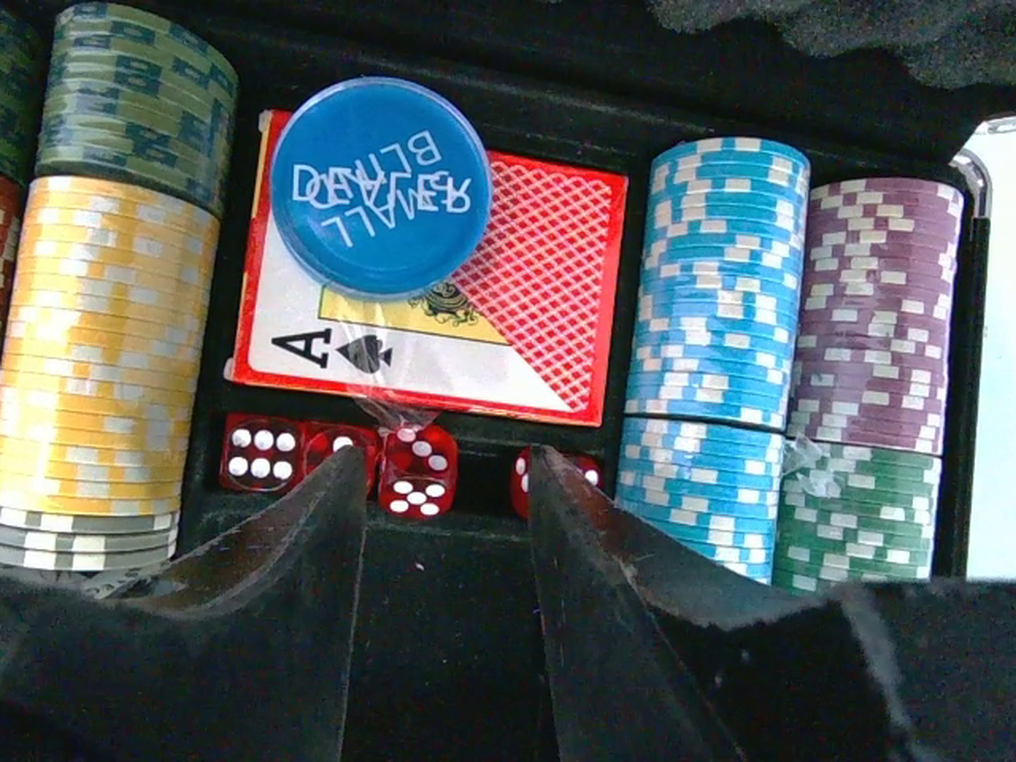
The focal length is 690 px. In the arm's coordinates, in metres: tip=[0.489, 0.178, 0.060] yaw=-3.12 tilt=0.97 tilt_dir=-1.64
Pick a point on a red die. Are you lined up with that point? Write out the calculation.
Red die: pixel (416, 484)
Where the gripper would land, going straight down: (437, 459)
Gap right in the image ≈ -0.004 m
Gap up in the image ≈ -0.006 m
Image right, in the arm's axes = (cos(yaw), sin(yaw)) = (cos(-3.12), sin(-3.12)) = (-1.000, -0.022)
Image up, in the arm's axes = (-sin(yaw), cos(yaw)) = (0.022, -1.000)
Move = gap right · image right + gap up · image up = -0.004 · (-1.000, -0.022) + (-0.006) · (0.022, -1.000) = (0.004, 0.006) m
Target = tip + move = (0.489, 0.178) + (0.004, 0.006) = (0.493, 0.184) m
Distance to move = √(0.004² + 0.006²) = 0.007 m
Lined up (within 0.02 m)? 0.007 < 0.02, so yes
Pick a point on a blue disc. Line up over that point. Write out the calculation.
Blue disc: pixel (380, 165)
Where the gripper would land, going straight down: (437, 459)
Gap right in the image ≈ -0.015 m
Gap up in the image ≈ 0.067 m
Image right, in the arm's axes = (cos(yaw), sin(yaw)) = (cos(-3.12), sin(-3.12)) = (-1.000, -0.022)
Image up, in the arm's axes = (-sin(yaw), cos(yaw)) = (0.022, -1.000)
Move = gap right · image right + gap up · image up = -0.015 · (-1.000, -0.022) + 0.067 · (0.022, -1.000) = (0.016, -0.067) m
Target = tip + move = (0.489, 0.178) + (0.016, -0.067) = (0.505, 0.111) m
Distance to move = √(0.016² + (-0.067)²) = 0.069 m
Lined up to begin with (within 0.02 m)? 0.069 ≥ 0.02, so no
